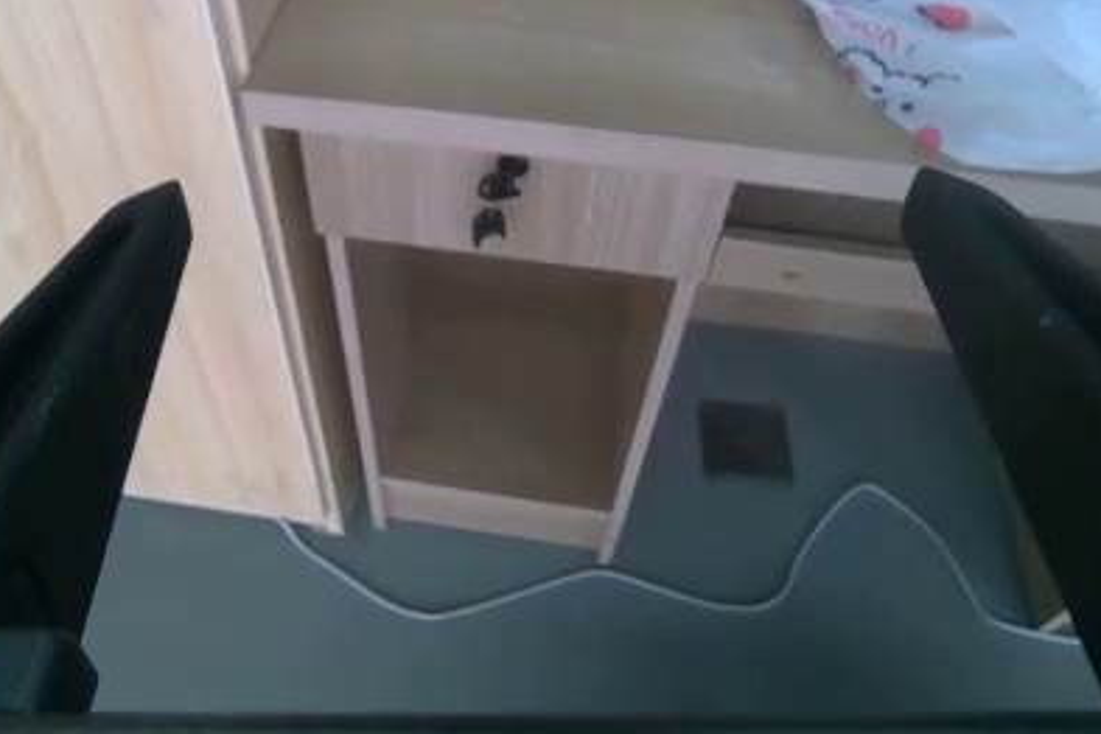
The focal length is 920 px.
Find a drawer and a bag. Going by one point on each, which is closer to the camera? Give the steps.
Drawer: pixel (598, 217), depth ≈ 62.6 cm
Bag: pixel (1032, 65), depth ≈ 50.8 cm
Comparison: 50.8 < 62.6
Answer: bag
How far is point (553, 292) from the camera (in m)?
1.12
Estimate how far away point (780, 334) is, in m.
1.21
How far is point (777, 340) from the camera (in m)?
1.20
